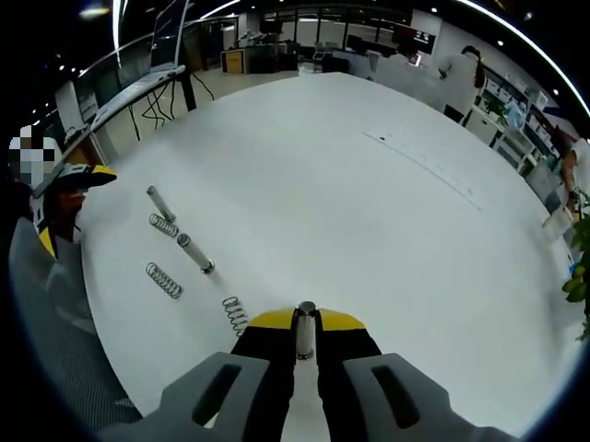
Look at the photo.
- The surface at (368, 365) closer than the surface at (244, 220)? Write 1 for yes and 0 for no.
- 1
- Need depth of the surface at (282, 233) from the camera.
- Around 21.5cm.
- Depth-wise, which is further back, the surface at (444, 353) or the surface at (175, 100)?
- The surface at (175, 100).
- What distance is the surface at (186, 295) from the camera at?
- Around 16.6cm.
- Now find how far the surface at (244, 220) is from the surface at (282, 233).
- Around 4.8cm.
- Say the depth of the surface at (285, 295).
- Around 17.6cm.
